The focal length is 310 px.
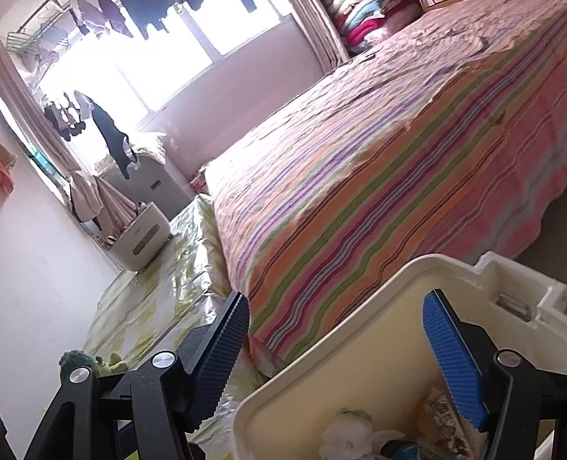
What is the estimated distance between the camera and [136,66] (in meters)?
2.37

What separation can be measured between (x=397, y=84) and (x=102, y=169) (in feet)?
6.83

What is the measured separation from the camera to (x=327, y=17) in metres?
2.36

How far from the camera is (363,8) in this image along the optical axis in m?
2.02

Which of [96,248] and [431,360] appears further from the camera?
[96,248]

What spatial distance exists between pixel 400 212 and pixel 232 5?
2.98 meters

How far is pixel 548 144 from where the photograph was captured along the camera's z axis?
0.47 m

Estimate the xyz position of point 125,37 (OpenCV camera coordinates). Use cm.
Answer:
(-142.6, -157.5, 204.7)

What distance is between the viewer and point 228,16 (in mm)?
2467

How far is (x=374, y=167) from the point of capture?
0.42 meters

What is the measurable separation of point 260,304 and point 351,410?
0.647 feet

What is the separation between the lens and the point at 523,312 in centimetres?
14.7

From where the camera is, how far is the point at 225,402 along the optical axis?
25.0cm

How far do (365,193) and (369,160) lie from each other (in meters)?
0.05

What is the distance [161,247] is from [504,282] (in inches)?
35.34

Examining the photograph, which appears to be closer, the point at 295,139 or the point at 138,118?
the point at 295,139

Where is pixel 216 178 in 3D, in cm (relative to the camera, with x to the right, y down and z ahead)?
(-26.4, -19.8, 120.1)

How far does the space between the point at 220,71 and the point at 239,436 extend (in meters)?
2.96

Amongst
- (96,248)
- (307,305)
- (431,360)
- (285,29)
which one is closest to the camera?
(431,360)

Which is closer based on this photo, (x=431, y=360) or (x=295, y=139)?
(x=431, y=360)

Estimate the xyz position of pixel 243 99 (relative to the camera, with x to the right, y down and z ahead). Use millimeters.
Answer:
(-404, -1205, 2733)

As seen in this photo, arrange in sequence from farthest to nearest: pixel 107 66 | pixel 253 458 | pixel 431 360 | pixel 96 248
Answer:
pixel 107 66
pixel 96 248
pixel 431 360
pixel 253 458

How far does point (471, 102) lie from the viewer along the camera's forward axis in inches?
16.68
